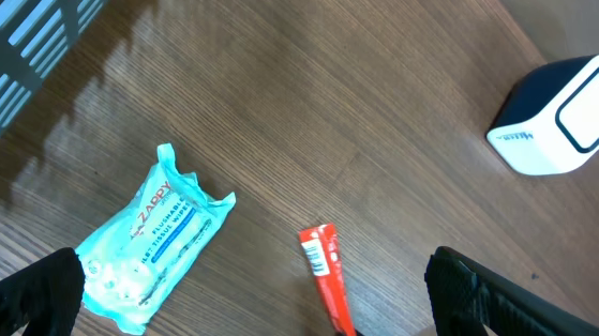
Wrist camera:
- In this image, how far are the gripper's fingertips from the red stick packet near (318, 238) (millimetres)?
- 246 mm
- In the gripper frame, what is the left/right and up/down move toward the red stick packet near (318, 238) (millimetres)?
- right by 59 mm, down by 151 mm
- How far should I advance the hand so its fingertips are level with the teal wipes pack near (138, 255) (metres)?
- 0.114 m
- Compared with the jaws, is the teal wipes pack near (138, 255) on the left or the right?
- left
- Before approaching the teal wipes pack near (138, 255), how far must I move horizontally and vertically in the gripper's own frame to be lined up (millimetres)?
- left by 83 mm, down by 106 mm
